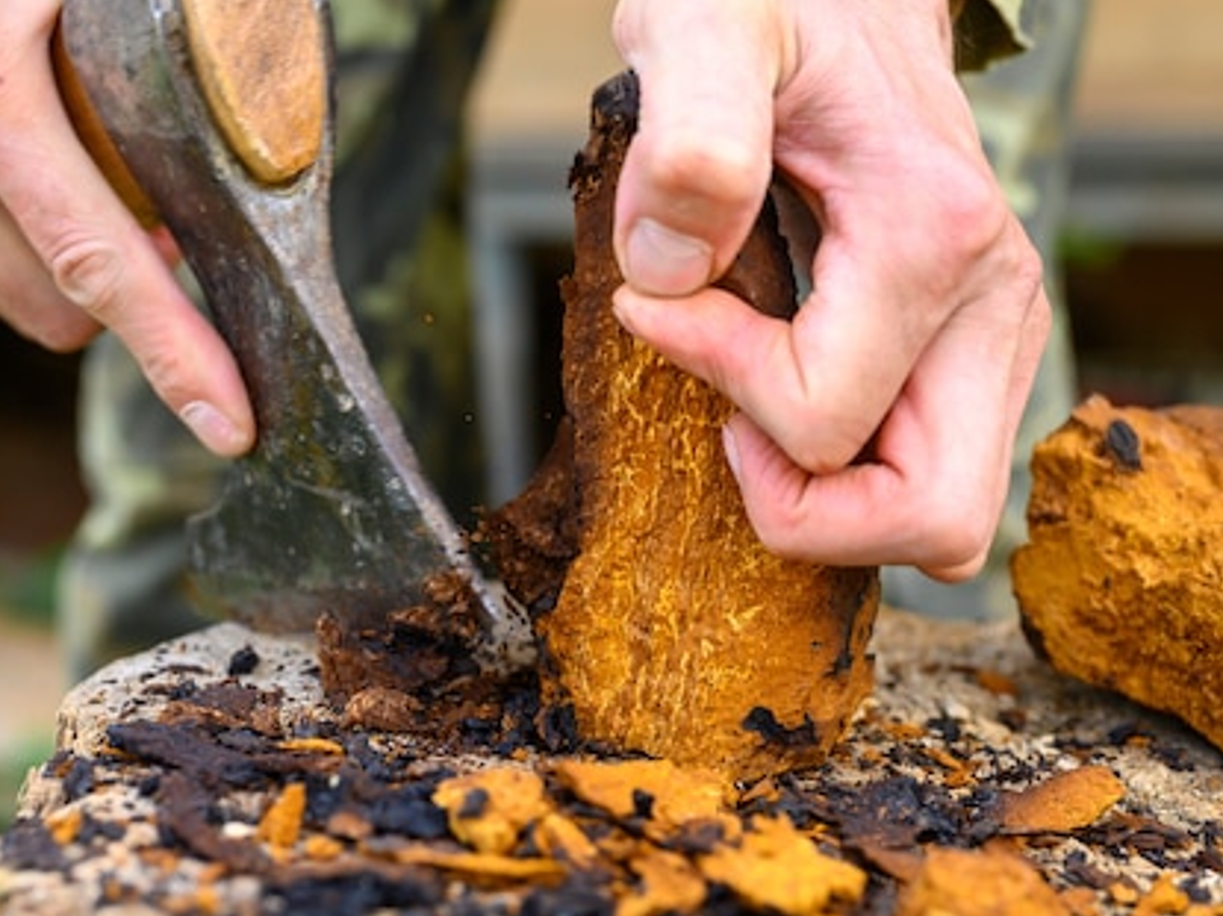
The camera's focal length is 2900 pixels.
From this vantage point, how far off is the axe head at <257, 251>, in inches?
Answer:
Roughly 23.5 in.
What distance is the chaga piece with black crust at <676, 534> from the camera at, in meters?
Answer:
Roughly 0.575 m.
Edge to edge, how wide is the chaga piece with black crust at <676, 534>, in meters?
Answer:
Roughly 0.073 m.
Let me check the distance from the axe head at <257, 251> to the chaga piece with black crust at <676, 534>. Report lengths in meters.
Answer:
Roughly 0.106 m.
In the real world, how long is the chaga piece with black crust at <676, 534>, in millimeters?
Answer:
Roughly 139 mm.
